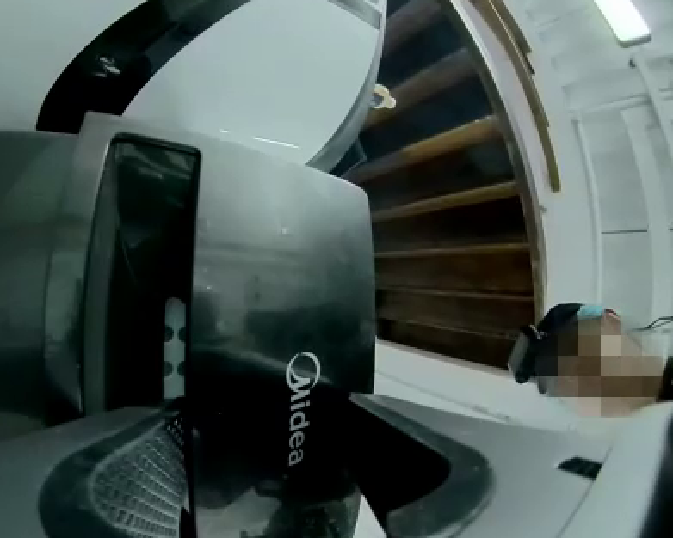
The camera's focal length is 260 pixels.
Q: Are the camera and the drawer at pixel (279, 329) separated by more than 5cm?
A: Yes.
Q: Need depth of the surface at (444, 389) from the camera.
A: 160.9cm.
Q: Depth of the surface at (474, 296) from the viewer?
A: 145.8cm.
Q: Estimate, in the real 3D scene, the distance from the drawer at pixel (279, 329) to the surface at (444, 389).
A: 185.7cm.
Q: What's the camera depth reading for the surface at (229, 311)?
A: 7.5cm.
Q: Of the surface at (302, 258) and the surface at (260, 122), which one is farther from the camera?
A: The surface at (260, 122).
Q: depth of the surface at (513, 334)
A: 135.5cm.
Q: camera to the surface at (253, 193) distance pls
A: 8.7cm.
